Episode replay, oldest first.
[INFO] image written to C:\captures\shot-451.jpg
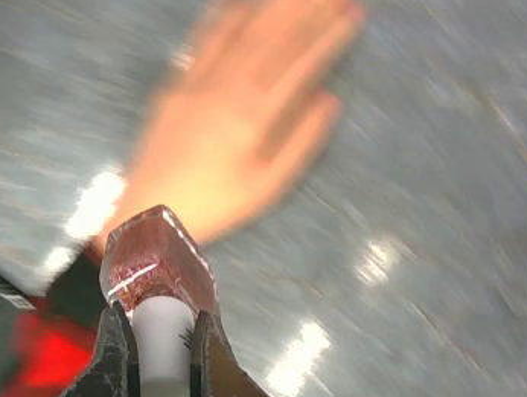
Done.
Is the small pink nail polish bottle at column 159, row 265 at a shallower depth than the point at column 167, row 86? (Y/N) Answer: Y
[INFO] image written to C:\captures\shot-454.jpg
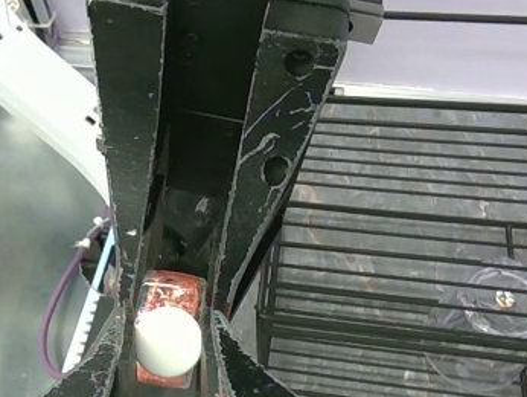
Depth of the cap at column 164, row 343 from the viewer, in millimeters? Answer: Approx. 126 mm
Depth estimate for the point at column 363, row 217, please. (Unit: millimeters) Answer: Approx. 615 mm
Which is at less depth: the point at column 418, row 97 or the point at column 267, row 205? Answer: The point at column 267, row 205
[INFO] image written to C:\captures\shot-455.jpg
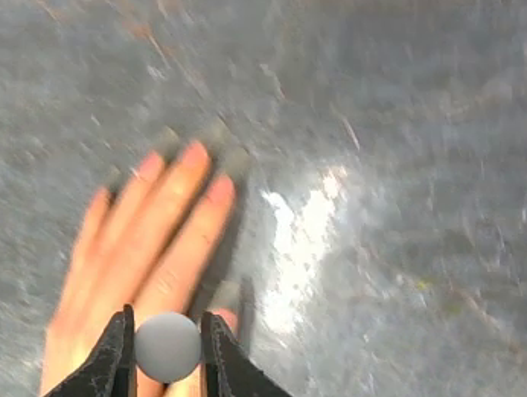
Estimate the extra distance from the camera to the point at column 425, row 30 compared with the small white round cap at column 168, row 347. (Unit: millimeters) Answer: Approx. 75 mm
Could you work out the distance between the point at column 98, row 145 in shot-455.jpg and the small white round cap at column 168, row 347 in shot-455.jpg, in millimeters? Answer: Approx. 161 mm
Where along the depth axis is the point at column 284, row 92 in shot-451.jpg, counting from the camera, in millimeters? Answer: Approx. 324 mm
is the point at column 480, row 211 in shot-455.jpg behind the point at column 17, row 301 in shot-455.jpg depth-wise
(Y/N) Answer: N
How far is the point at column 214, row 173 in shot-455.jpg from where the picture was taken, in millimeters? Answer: Approx. 240 mm
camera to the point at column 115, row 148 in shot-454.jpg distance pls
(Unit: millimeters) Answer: Approx. 175 mm
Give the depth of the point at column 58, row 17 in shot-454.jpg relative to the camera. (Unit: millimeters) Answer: Approx. 754 mm
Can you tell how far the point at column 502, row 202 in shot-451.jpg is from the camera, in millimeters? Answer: Approx. 344 mm
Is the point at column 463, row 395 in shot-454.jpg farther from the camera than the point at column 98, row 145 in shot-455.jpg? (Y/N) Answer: Y
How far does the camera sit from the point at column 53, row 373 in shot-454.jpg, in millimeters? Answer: Approx. 515 mm
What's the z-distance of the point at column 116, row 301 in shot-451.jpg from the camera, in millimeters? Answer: Approx. 145 mm
